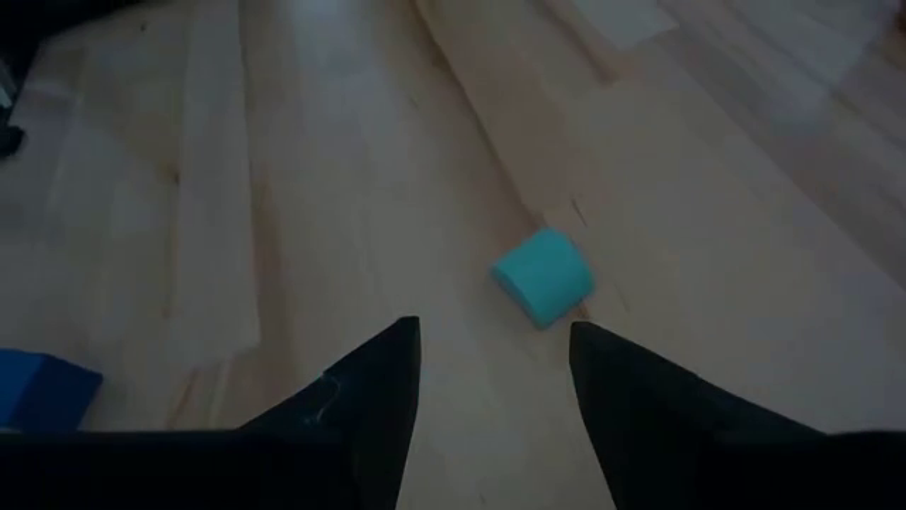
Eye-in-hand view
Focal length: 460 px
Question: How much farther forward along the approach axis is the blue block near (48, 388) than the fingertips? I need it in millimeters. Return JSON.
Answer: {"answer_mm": 68}

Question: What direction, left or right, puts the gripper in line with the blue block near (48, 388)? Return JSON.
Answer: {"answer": "left"}

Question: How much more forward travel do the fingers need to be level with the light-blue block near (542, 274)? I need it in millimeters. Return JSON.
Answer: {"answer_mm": 76}

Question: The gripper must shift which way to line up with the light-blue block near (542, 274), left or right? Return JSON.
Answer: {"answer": "right"}

